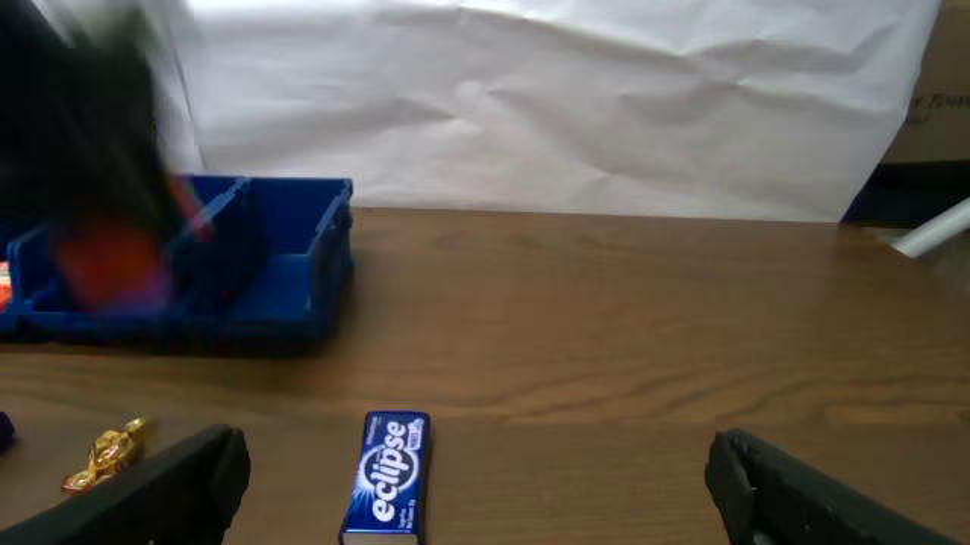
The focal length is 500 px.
Prompt: Does the tray at column 288, row 288 sit on the left-hand side of the gripper in this picture?
Response: yes

Prompt: Checking alignment with the gold candy at column 105, row 451: does the arm go left or right?
Response: left

Prompt: What's the horizontal offset of the blue pack at column 385, row 473 from the tool tip in this view (m)? Positive means right.
Response: -0.05

Prompt: wrist camera vertical offset from the gripper axis to the gold candy at column 105, row 451
Use m. Count up as positive.
Response: -0.14

Prompt: Self-check: in my camera frame, up or down to aim at the blue pack at column 385, row 473?
Response: down

